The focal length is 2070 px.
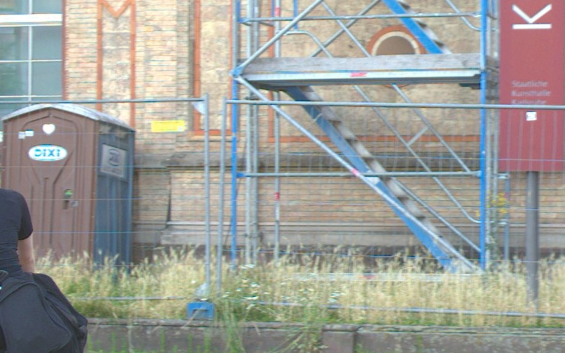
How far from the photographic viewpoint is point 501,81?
1986 cm

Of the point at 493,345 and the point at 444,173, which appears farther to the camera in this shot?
the point at 444,173

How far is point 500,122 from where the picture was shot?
65.2ft

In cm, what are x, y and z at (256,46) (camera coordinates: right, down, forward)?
(-28, -142, 2276)

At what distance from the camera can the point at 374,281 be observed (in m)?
18.6

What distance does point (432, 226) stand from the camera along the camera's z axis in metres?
21.1

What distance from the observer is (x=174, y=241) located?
2380 centimetres

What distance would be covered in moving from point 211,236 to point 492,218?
313cm

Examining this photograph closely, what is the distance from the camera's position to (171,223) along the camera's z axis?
23.9m

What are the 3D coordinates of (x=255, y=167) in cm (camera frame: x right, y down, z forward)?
(-29, -10, 2272)

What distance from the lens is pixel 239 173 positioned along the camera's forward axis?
61.4 ft

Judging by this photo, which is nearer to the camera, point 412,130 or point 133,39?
point 412,130

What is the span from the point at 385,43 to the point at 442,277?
13.2 ft

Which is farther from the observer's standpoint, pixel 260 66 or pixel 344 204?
pixel 344 204

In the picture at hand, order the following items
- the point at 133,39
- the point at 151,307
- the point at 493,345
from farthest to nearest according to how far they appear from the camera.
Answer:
the point at 133,39 > the point at 151,307 > the point at 493,345

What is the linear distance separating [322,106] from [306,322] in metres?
1.92

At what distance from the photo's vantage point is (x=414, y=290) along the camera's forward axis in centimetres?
1828

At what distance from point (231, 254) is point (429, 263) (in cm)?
251

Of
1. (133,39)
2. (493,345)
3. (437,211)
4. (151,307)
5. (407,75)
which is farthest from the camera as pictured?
(133,39)

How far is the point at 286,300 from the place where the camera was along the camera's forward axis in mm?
18616

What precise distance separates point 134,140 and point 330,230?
8.18 ft

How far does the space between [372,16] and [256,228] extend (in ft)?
8.61

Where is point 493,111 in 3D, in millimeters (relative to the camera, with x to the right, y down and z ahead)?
(2262, -696, 22150)
